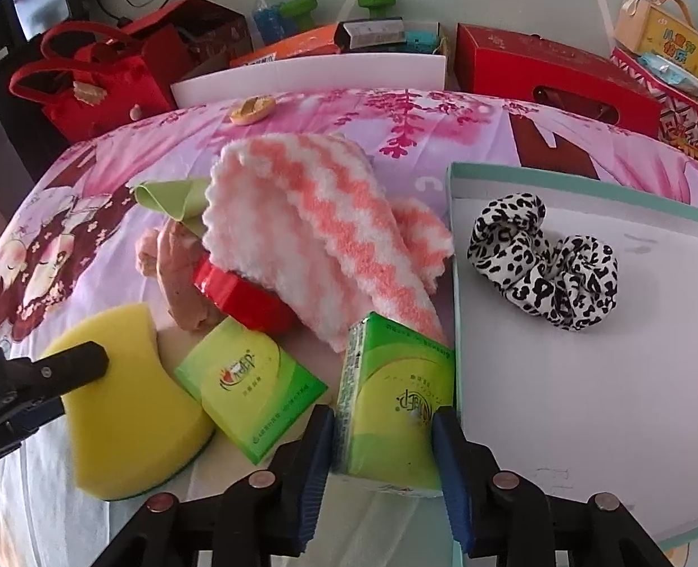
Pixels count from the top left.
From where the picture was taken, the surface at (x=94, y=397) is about 130 mm away.
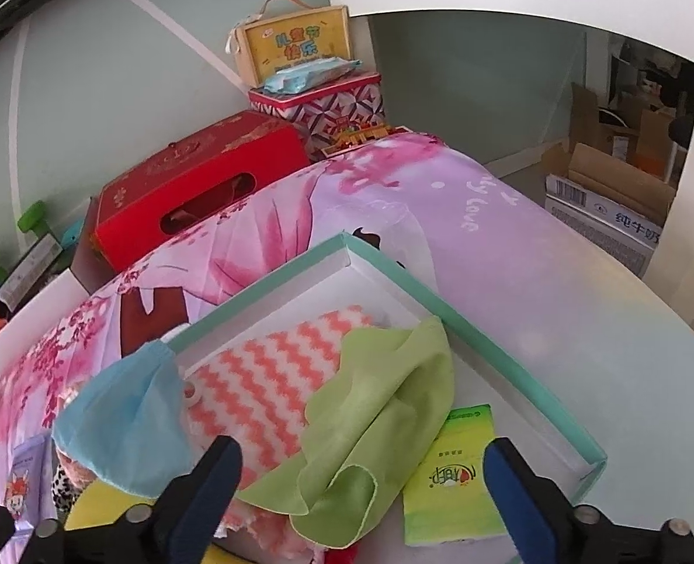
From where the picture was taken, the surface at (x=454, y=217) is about 311 mm away.
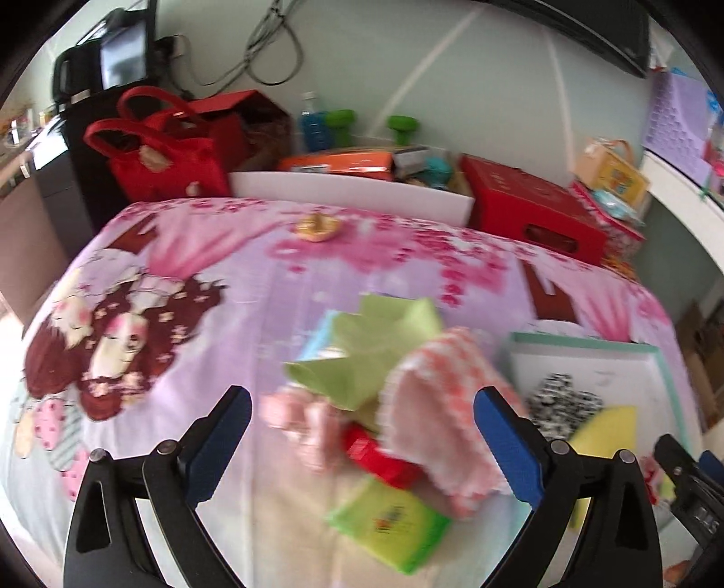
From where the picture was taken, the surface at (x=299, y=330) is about 244 mm away.
